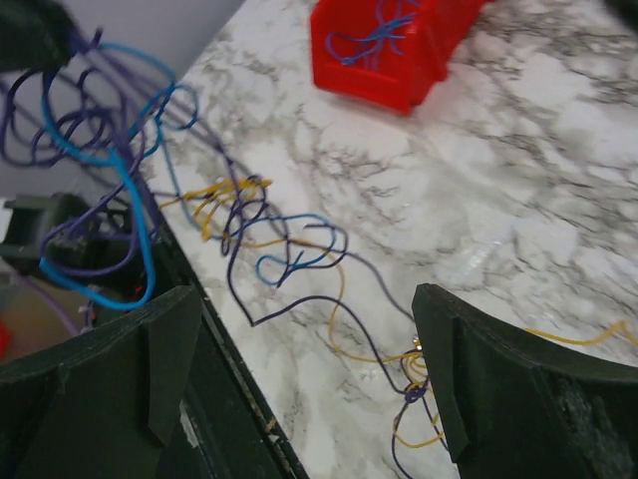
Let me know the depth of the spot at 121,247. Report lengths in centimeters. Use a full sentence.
In camera coordinates, the spot at 121,247 has a depth of 44.7 centimeters.
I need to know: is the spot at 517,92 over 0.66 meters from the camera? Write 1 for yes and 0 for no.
0
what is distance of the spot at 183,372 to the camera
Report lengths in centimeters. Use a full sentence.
Seen from the camera, the spot at 183,372 lies at a depth of 12.8 centimeters.
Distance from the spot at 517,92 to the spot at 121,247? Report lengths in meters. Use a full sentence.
Going straight from the spot at 121,247 to the spot at 517,92 covers 0.433 meters.
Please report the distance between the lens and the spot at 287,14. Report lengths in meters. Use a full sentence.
The distance between the lens and the spot at 287,14 is 0.514 meters.
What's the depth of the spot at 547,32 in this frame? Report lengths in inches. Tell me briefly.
The depth of the spot at 547,32 is 12.8 inches.
